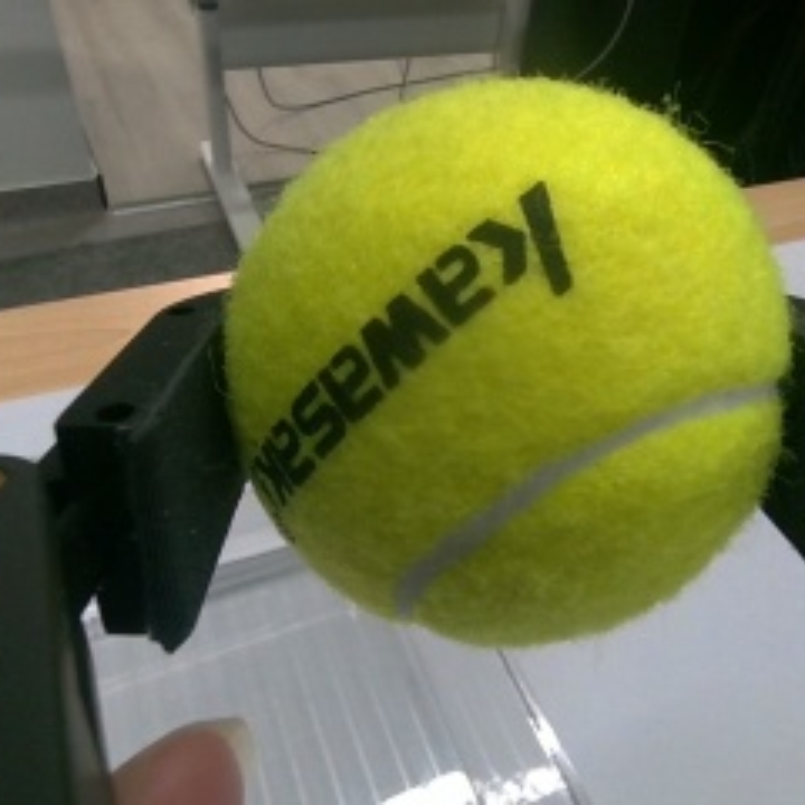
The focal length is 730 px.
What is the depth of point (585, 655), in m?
0.263
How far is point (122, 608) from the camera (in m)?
0.084
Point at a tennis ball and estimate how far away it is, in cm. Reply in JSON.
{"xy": [508, 350], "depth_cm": 7.3}
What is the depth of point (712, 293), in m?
0.077
